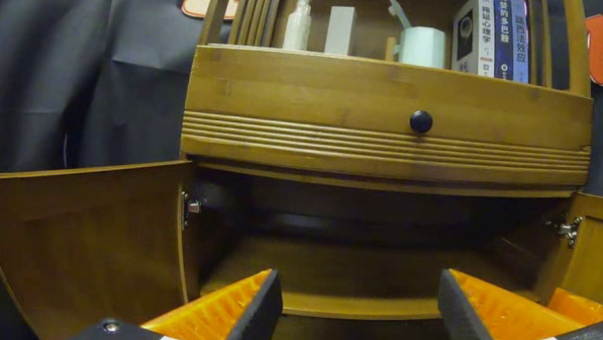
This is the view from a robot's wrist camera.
**Relative to the camera, is the point at (x=473, y=62) nearer than the point at (x=517, y=145)?
A. No
B. Yes**
A. No

**Work out how far the point at (x=415, y=58) is from the camera's viewpoint.
A. 48.6 cm
B. 72.5 cm**
A. 48.6 cm

**what is distance of the point at (x=171, y=187) to the camera
A. 34.8 cm
B. 21.0 cm**
A. 34.8 cm

**Is the point at (x=163, y=210) at a shallower depth than the point at (x=171, y=128)?
A. No
B. Yes**
B. Yes

